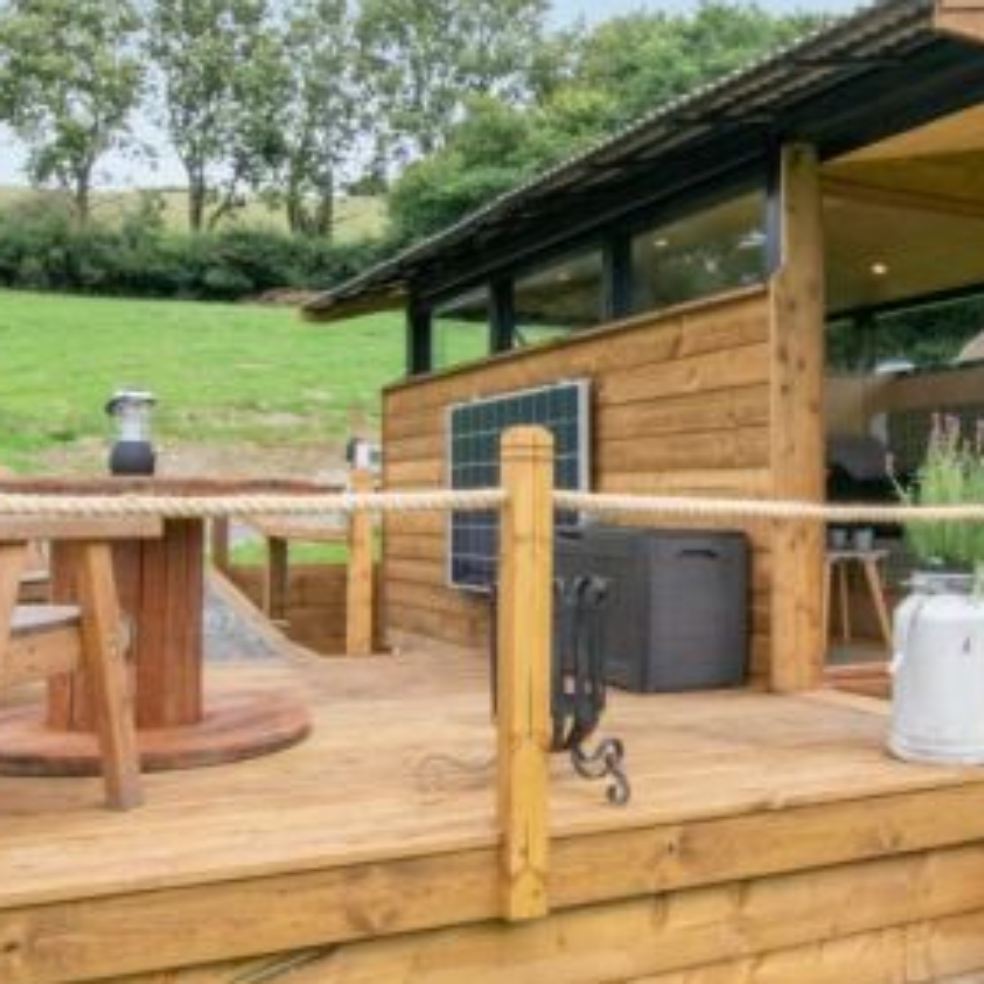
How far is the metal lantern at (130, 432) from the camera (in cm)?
349.7
